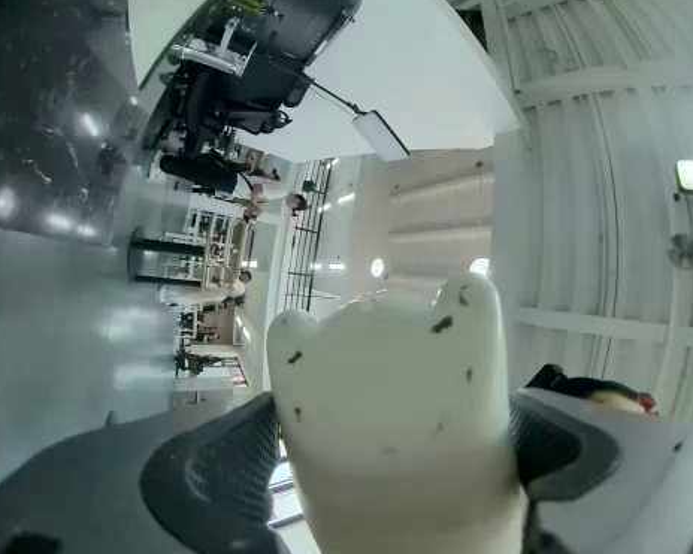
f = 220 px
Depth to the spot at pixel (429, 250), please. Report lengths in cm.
around 648 cm
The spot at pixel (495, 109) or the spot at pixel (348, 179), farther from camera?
the spot at pixel (348, 179)
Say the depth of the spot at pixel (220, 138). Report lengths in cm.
around 155 cm
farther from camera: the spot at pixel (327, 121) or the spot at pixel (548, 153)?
the spot at pixel (327, 121)
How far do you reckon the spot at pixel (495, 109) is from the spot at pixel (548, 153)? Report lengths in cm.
around 60 cm
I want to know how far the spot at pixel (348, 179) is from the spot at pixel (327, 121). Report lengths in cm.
around 595 cm
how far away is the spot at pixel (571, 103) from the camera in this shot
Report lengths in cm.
around 103 cm
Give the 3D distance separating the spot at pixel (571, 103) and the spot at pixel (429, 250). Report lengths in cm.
around 553 cm
